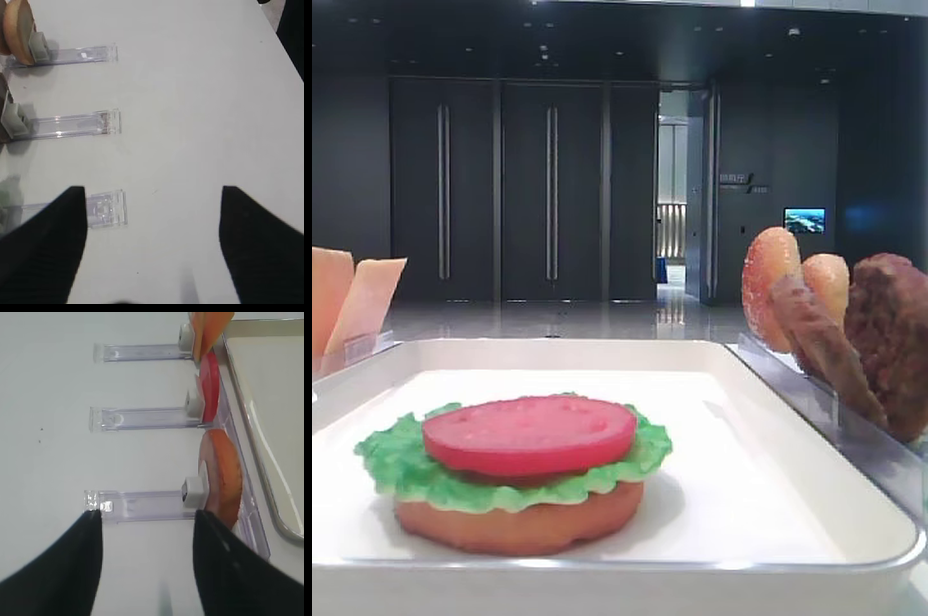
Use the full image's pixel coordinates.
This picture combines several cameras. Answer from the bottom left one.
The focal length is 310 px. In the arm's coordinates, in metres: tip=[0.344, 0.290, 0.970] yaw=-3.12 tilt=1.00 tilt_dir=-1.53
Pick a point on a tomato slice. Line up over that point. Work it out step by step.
Tomato slice: pixel (210, 386)
Going straight down, the gripper lands at: (153, 609)
Error right in the image: about 0.070 m
Error up in the image: about 0.213 m
Image right, in the arm's axes = (cos(yaw), sin(yaw)) = (cos(-3.12), sin(-3.12)) = (-1.000, -0.022)
Image up, in the arm's axes = (-sin(yaw), cos(yaw)) = (0.022, -1.000)
Move = error right * image right + error up * image up = 0.070 * (-1.000, -0.022) + 0.213 * (0.022, -1.000) = (-0.065, -0.215) m
New position = tip + move = (0.344, 0.290) + (-0.065, -0.215) = (0.279, 0.075) m
Distance to move = sqrt((-0.065)^2 + (-0.215)^2) = 0.225 m
Lined up to begin with (within 0.02 m)? 0.225 >= 0.02, so no
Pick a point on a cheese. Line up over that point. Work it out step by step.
Cheese: pixel (207, 328)
Going straight down, the gripper lands at: (153, 609)
Error right in the image: about 0.086 m
Error up in the image: about 0.349 m
Image right, in the arm's axes = (cos(yaw), sin(yaw)) = (cos(-3.12), sin(-3.12)) = (-1.000, -0.022)
Image up, in the arm's axes = (-sin(yaw), cos(yaw)) = (0.022, -1.000)
Move = error right * image right + error up * image up = 0.086 * (-1.000, -0.022) + 0.349 * (0.022, -1.000) = (-0.078, -0.351) m
New position = tip + move = (0.344, 0.290) + (-0.078, -0.351) = (0.266, -0.061) m
Distance to move = sqrt((-0.078)^2 + (-0.351)^2) = 0.360 m
Lined up to begin with (within 0.02 m)? 0.360 >= 0.02, so no
